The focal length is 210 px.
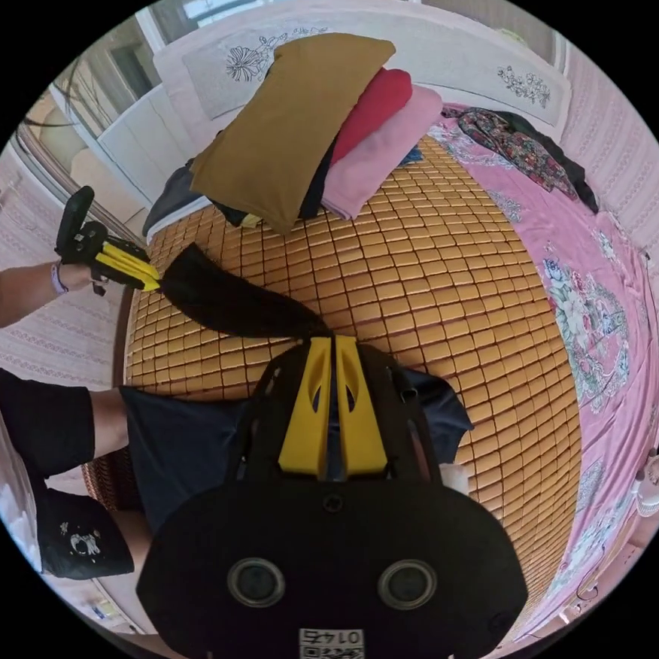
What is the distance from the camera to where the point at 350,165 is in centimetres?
26.0

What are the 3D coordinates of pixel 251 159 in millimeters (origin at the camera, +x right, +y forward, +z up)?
(-109, 227, 237)

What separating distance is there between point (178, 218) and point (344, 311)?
476 millimetres

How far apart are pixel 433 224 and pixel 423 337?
19.2 centimetres

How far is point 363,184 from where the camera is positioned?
281 millimetres

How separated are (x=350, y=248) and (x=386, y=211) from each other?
0.330ft

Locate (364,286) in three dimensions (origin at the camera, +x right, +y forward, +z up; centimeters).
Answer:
(4.6, 27.3, 5.7)

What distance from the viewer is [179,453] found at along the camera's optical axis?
0.787 ft

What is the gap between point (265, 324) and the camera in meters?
0.257

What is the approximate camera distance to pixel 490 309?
0.799 ft

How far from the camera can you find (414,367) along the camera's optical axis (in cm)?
23.7

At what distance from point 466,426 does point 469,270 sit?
217 millimetres

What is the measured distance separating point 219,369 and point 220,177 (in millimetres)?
293

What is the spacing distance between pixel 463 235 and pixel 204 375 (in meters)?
0.451

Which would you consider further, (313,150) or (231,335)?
(231,335)

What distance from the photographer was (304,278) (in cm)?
28.8

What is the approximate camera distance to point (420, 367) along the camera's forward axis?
23.6 cm

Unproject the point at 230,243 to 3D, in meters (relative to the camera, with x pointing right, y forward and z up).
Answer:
(-0.174, 0.332, 0.152)

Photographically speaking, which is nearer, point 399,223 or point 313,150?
point 313,150

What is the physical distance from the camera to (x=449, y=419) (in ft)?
0.681
